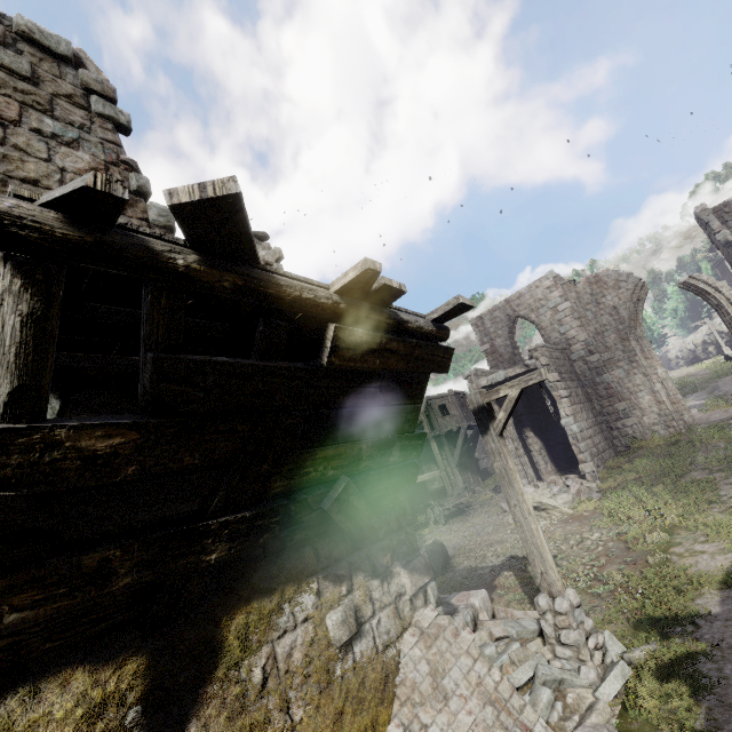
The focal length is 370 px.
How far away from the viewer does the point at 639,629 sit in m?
6.17

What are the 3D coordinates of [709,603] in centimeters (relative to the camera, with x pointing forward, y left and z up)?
(616, -578, -399)

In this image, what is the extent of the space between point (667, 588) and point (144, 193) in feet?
37.2

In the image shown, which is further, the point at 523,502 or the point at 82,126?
the point at 523,502

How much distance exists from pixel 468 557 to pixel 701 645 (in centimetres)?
835

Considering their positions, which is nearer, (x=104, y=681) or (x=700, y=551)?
(x=104, y=681)

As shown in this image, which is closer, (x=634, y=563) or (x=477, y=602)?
(x=477, y=602)

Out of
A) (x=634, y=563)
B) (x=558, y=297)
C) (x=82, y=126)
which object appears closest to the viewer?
(x=82, y=126)

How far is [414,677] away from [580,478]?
585 inches

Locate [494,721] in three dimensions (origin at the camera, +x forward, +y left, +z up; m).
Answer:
(4.57, -1.61, -4.44)

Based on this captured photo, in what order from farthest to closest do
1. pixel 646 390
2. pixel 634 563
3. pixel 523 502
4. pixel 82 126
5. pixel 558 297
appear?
pixel 558 297
pixel 646 390
pixel 634 563
pixel 523 502
pixel 82 126

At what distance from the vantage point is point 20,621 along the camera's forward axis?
2490 mm

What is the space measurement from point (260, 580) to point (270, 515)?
2.81 ft

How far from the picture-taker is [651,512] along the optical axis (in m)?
10.6

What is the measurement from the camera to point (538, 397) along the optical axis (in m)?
22.3

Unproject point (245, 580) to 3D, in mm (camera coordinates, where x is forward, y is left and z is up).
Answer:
(3971, 1309, -2327)

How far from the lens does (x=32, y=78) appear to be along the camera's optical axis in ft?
15.4

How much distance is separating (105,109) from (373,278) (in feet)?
16.2

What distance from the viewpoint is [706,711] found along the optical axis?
4352mm

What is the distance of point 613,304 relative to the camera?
790 inches

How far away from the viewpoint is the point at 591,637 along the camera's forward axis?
5.69 meters

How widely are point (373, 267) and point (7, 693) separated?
14.1 ft

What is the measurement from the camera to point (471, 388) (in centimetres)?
1892
